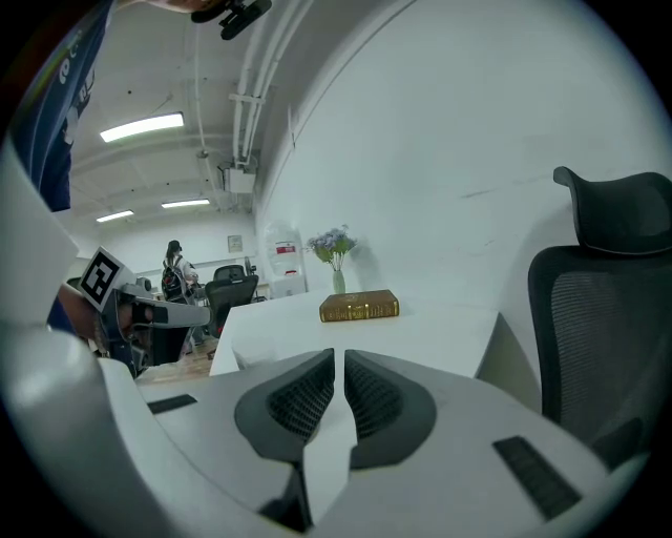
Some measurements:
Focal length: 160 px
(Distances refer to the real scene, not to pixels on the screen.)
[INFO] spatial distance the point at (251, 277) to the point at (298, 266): 52 cm
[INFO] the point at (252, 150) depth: 259 cm
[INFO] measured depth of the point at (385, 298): 45 cm
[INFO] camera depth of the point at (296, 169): 137 cm
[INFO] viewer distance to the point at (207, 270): 413 cm
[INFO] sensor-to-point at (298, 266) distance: 149 cm
